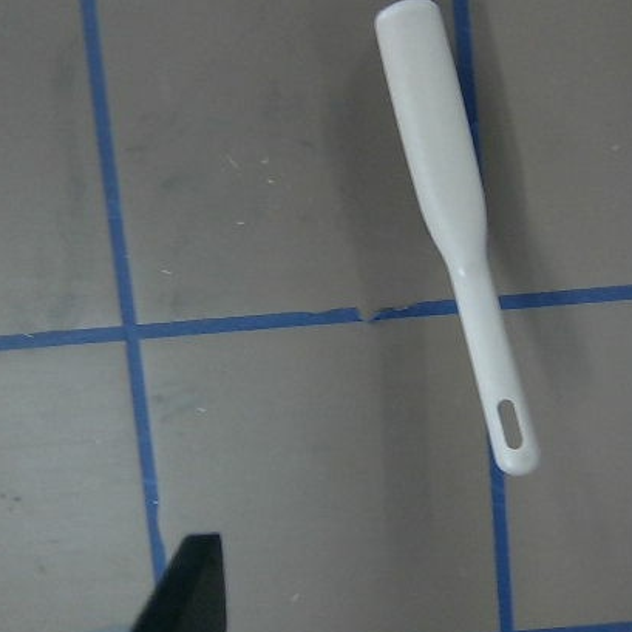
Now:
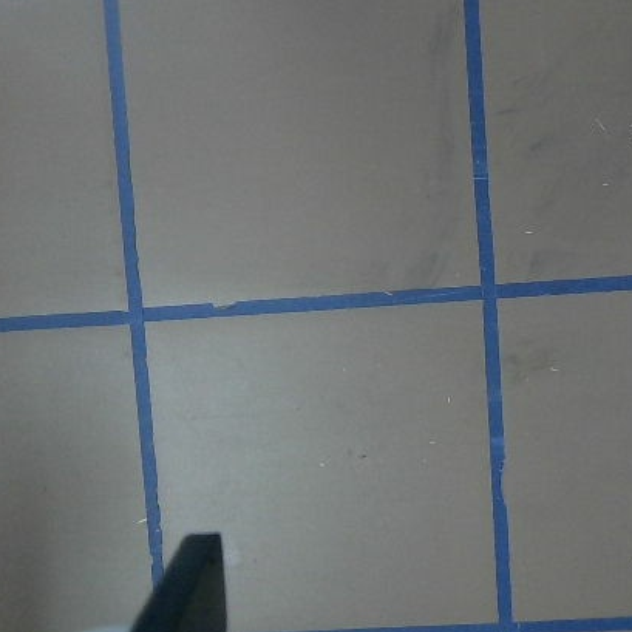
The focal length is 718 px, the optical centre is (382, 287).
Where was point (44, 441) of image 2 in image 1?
out of view
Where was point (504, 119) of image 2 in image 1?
[133, 157]
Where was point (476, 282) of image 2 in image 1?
[117, 322]
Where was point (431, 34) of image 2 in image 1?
[53, 69]
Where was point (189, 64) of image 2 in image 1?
out of view
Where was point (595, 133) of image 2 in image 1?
[227, 170]
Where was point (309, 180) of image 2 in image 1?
out of view
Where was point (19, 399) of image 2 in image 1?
out of view
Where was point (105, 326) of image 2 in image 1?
out of view
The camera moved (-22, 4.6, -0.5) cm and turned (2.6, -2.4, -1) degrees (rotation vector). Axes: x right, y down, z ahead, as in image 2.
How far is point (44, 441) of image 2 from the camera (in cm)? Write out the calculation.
Same point in image 1: out of view, so can't triangulate
Depth ~ 50.8 cm
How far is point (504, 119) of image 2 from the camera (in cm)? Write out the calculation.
Same point in image 1: (133, 157)
Lens distortion: small
Corrected for the turn = (133, 157) rotated by (-2.6, 2.4, 1) degrees = (170, 188)
Parallax in x = 170 - 504 = -334 px
Pixels from centre = 170 - 382 = -212 px
Depth = (focal length * move right - pixels from centre * move ahead) / parallax = (718 * (-22) - (-212) * (-0.5)) / (-334) = (-15796 - 106) / (-334) = -15902 / (-334) = 47.6 cm
